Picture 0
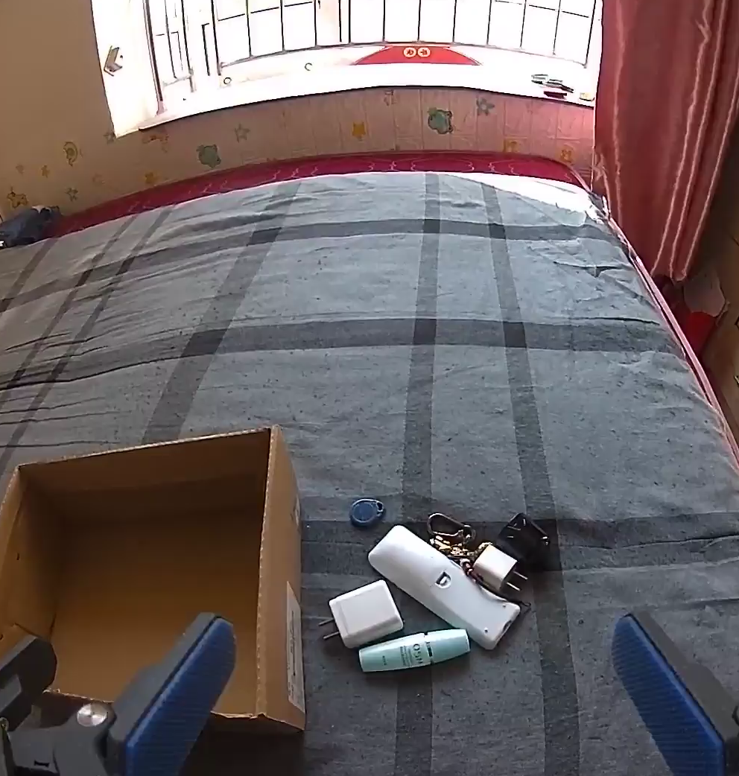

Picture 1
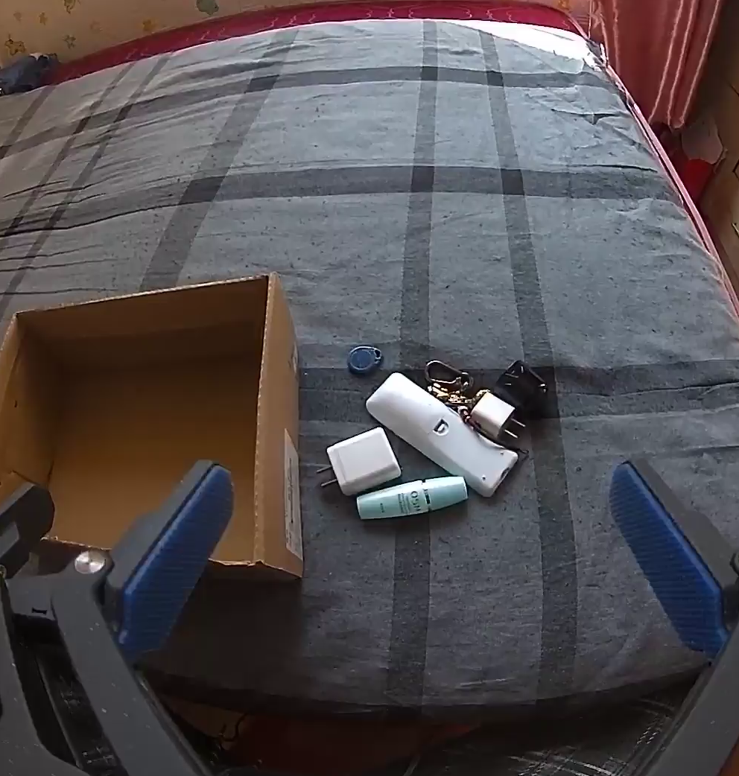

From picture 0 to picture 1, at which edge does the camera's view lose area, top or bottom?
Top.
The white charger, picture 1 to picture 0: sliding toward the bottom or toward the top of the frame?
Toward the bottom.
